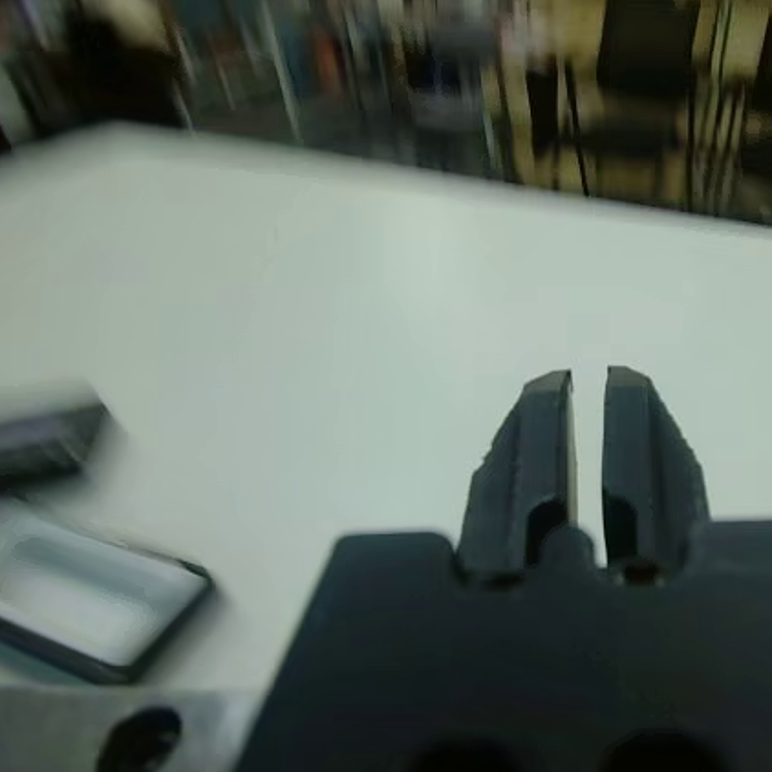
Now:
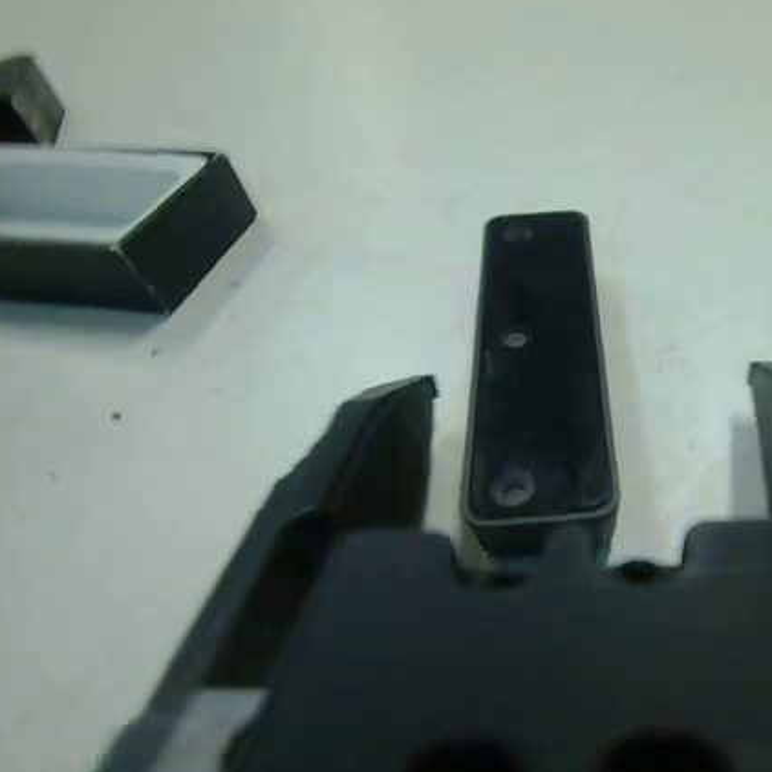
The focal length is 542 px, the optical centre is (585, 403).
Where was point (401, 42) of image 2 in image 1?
[420, 417]
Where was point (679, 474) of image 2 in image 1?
out of view
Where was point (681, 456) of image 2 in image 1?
out of view
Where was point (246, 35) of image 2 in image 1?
[313, 384]
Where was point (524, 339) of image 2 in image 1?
out of view
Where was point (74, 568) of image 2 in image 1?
out of view
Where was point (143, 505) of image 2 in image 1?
out of view
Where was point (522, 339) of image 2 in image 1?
out of view
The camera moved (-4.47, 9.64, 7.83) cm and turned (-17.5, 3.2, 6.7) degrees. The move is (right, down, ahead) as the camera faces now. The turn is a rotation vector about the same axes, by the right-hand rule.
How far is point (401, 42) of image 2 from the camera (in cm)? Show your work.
Same point in image 1: (420, 417)
Lens distortion: small
With the camera's turn undone = (420, 417) rotated by (17.5, -3.2, -6.7) degrees = (373, 269)
Disparity in y = 269 − 42 = 227 px
Pixels from centre = 269 − 403 = -134 px
Depth = (focal length × move down − pixels from centre × move ahead) / disparity = (542 × 9.64 − (-134) × 7.83) / 227 = (5224.88 − (-1049.22)) / 227 = 6274.1 / 227 = 27.6 cm
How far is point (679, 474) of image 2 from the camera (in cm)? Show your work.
Same point in image 1: out of view, so can't triangulate
Depth by eye ≈ 11.6 cm
